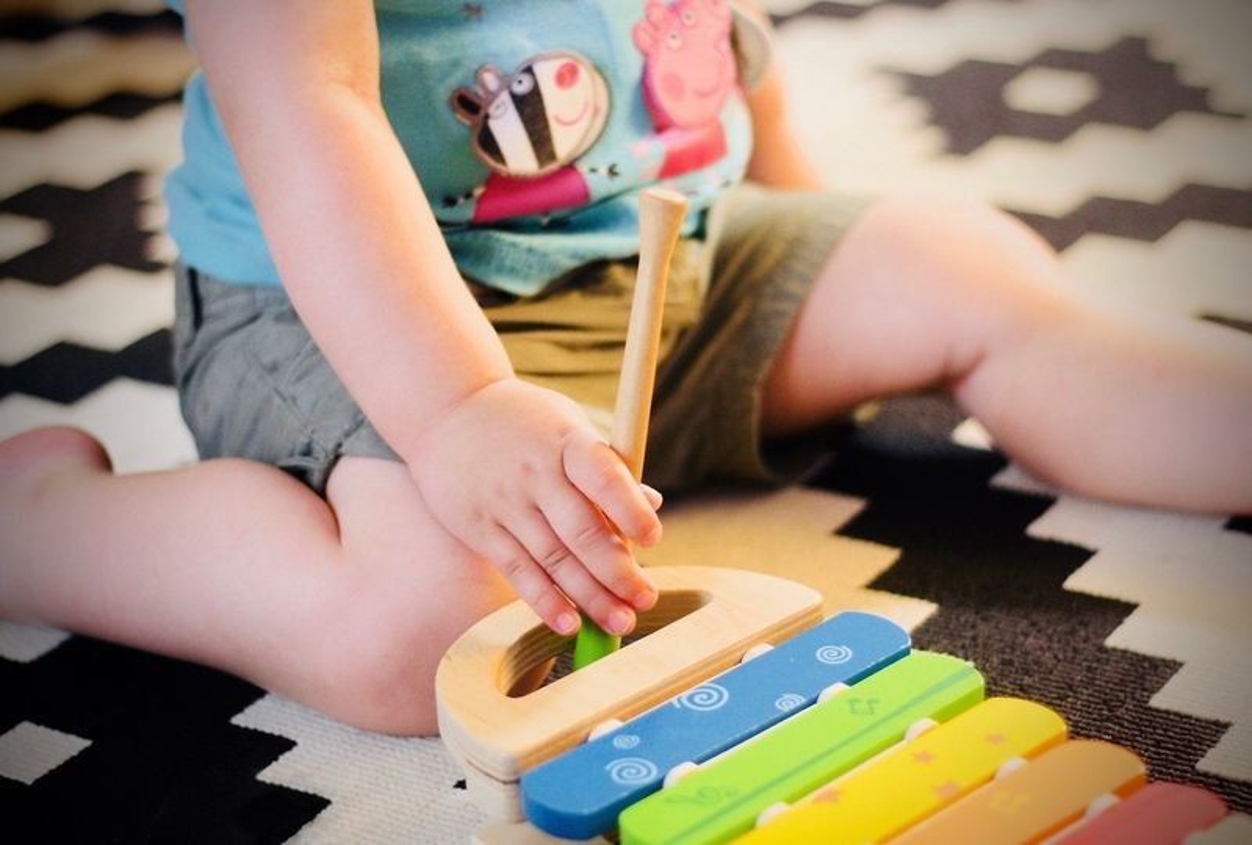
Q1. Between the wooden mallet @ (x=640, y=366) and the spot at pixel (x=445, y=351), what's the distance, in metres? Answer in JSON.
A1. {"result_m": 0.101}

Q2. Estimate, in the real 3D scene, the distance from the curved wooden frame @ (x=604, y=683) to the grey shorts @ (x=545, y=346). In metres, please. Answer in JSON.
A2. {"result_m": 0.262}

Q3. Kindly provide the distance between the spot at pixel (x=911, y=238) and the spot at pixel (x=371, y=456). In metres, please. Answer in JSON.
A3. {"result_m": 0.283}

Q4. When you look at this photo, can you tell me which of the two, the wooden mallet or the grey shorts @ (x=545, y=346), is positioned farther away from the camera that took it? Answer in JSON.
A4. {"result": "grey shorts"}

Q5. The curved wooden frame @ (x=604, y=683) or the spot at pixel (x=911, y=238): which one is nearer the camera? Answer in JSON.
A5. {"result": "curved wooden frame @ (x=604, y=683)"}

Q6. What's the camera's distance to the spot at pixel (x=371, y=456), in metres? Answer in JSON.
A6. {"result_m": 0.986}

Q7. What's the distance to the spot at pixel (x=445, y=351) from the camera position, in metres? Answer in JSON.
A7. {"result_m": 0.927}

